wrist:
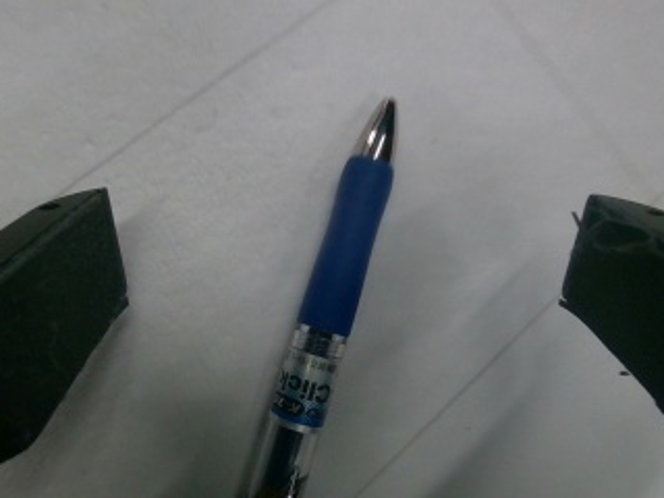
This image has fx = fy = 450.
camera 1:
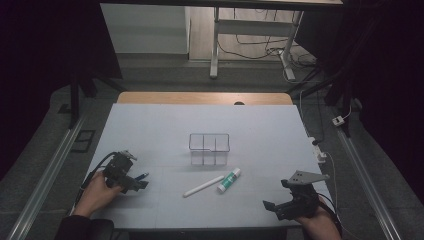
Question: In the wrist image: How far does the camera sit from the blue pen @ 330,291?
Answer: Roughly 95 mm from the viewpoint.

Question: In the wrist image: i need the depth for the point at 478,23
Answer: Depth: 114 mm.

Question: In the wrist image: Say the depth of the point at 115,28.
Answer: 99 mm, roughly.

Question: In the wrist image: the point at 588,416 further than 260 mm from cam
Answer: no

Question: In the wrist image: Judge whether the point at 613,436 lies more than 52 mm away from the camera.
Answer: yes

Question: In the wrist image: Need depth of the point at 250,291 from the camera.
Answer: 99 mm, roughly.

